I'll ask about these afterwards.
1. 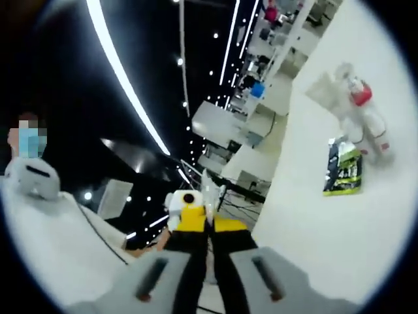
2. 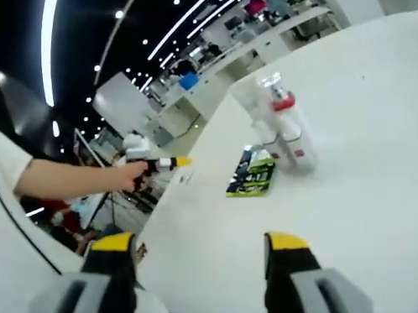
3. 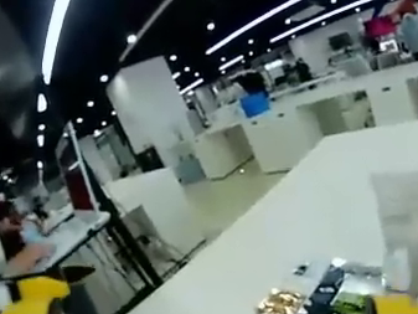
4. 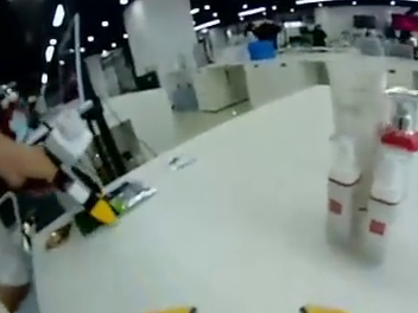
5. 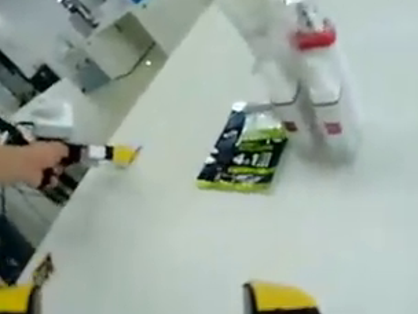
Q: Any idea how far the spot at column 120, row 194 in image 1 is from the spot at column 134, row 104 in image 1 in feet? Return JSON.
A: {"value_ft": 6}
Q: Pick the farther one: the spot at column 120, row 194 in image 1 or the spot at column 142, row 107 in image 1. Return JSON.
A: {"value": "spot at column 120, row 194 in image 1"}
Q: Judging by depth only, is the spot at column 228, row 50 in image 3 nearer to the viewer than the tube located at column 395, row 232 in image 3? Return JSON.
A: {"value": false}
